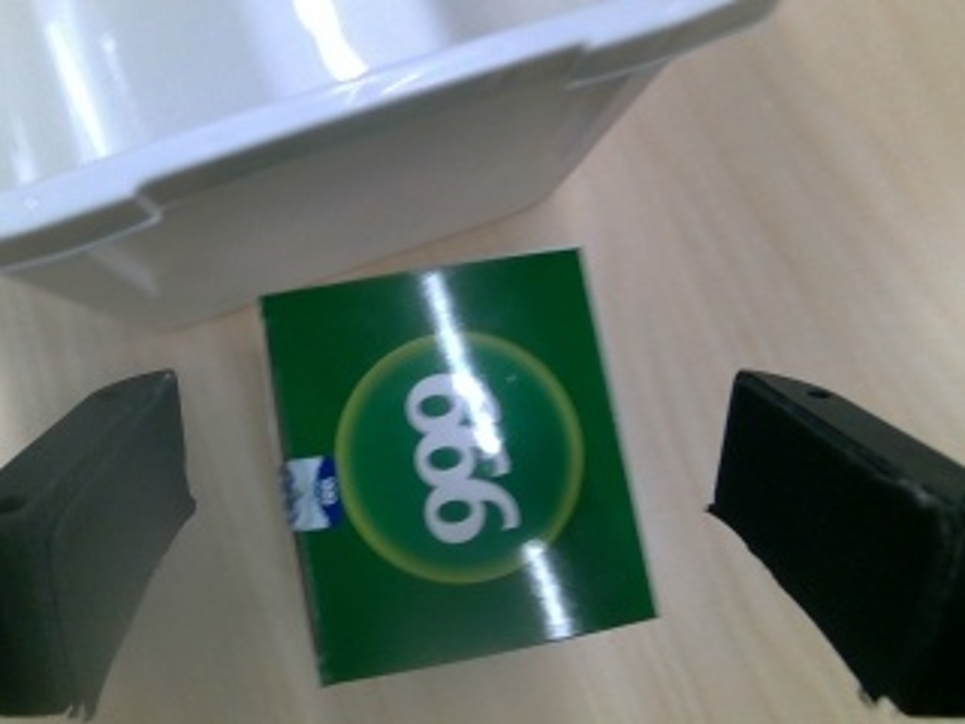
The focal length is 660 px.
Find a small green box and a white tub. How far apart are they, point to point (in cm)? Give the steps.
Small green box: at (462, 511), depth ≈ 14.2 cm
White tub: at (167, 155), depth ≈ 9.4 cm
Difference in the image plane ≈ 7.8 cm
Depth difference = 14.2 - 9.4 = 4.8 cm
Distance = √(difference in the image plane² + depth difference²) = √(7.8² + 4.8²) = 9.2 cm
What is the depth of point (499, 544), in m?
0.141
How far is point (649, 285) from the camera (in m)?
0.220
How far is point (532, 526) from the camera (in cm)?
14.2
